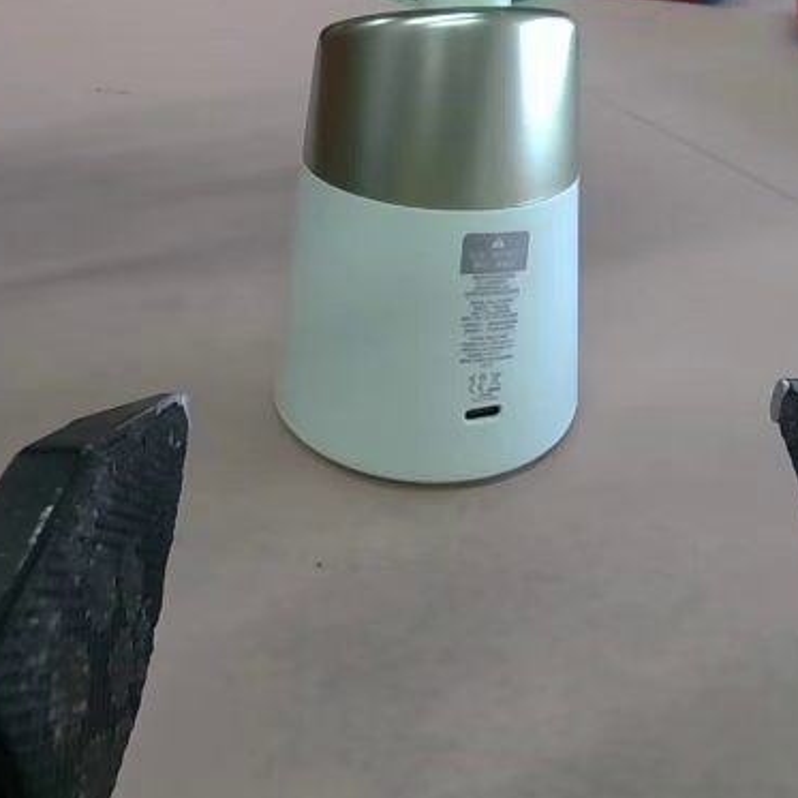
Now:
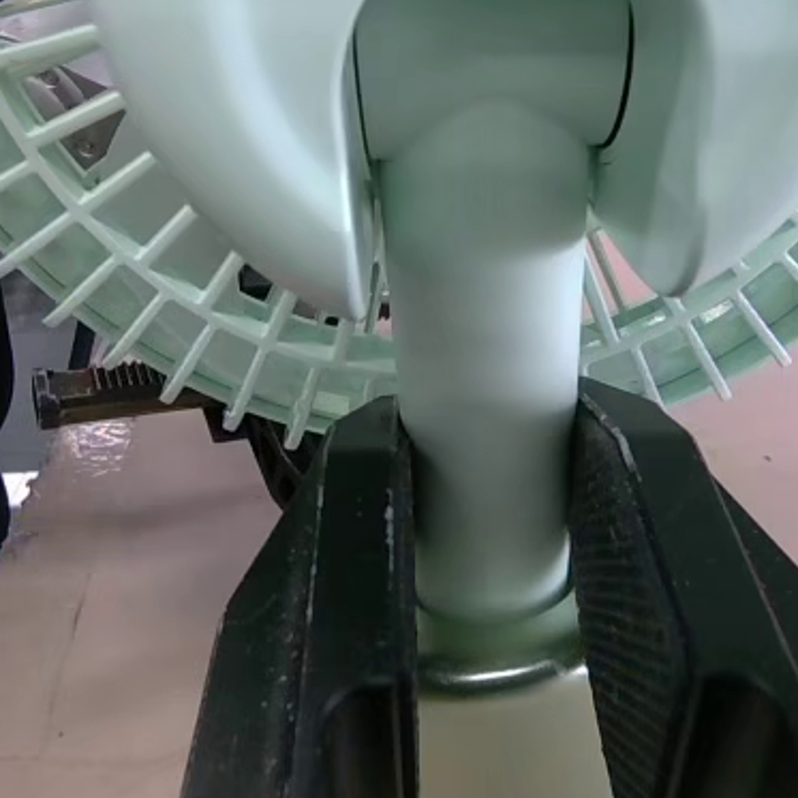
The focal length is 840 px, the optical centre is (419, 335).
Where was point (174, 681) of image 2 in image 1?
out of view
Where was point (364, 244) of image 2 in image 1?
out of view
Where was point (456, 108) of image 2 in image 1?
out of view
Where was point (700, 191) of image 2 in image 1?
out of view
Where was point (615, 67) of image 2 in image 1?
out of view
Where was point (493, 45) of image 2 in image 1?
out of view
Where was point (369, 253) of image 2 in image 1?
out of view
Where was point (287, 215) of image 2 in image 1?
out of view
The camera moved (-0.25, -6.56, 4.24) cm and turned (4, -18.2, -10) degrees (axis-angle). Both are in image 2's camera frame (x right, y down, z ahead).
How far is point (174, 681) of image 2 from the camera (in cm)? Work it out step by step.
Match in image 1: out of view, so can't triangulate
Estimated depth ≈ 20.6 cm
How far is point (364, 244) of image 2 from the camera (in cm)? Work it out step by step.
Match in image 1: out of view, so can't triangulate
Estimated depth ≈ 6.5 cm
